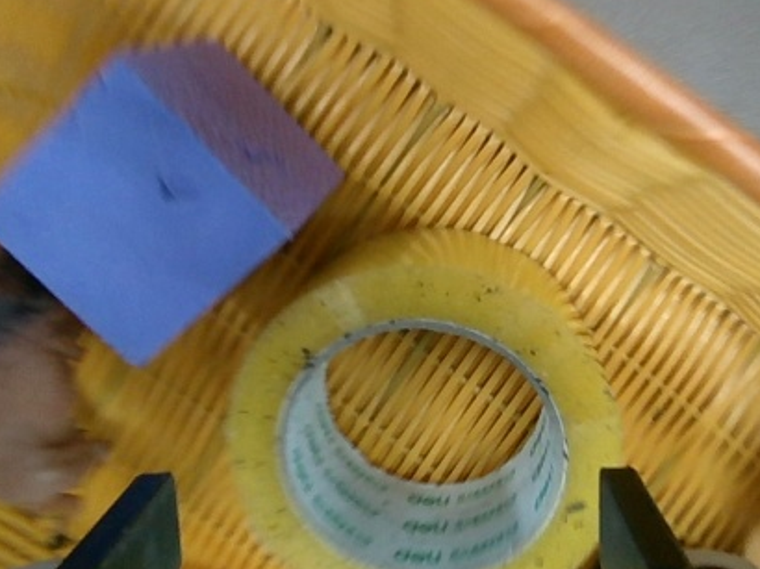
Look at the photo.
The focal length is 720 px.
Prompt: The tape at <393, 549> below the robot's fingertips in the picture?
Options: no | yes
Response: yes

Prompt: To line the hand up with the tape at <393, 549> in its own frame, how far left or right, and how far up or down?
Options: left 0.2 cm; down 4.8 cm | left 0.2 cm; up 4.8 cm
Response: left 0.2 cm; down 4.8 cm

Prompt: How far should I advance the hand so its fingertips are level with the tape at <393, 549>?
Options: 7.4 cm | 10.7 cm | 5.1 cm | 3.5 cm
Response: 5.1 cm

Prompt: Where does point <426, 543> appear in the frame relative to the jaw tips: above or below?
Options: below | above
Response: below

